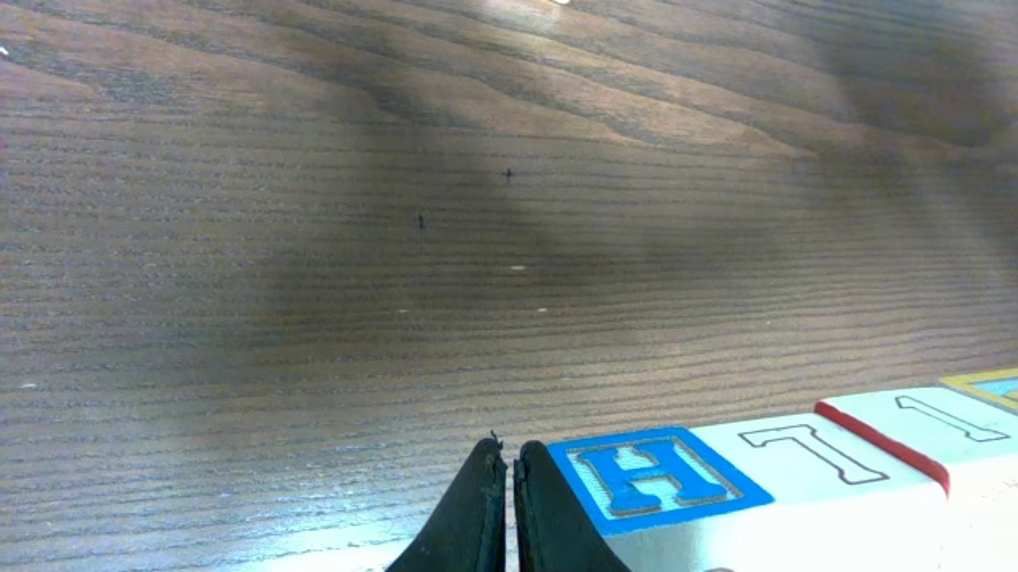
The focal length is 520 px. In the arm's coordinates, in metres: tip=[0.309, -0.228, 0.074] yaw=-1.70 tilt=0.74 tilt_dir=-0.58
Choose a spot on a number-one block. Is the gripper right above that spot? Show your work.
Number-one block: pixel (761, 494)
Where the gripper would land: (415, 432)
Error right in the image ≈ 0.034 m
Error up in the image ≈ -0.002 m
Image right, in the arm's axes = (cos(yaw), sin(yaw)) = (cos(-1.70), sin(-1.70)) = (-0.129, -0.992)
Image up, in the arm's axes = (-sin(yaw), cos(yaw)) = (0.992, -0.129)
Move = error right × image right + error up × image up = 0.034 × (-0.129, -0.992) + (-0.002) × (0.992, -0.129) = (-0.006, -0.033) m
Goal = tip + move = (0.309, -0.228) + (-0.006, -0.033) = (0.303, -0.261) m
Length of the move = √((-0.006)² + (-0.033)²) = 0.034 m
Lined up (within 0.02 m)? 0.034 ≥ 0.02, so no
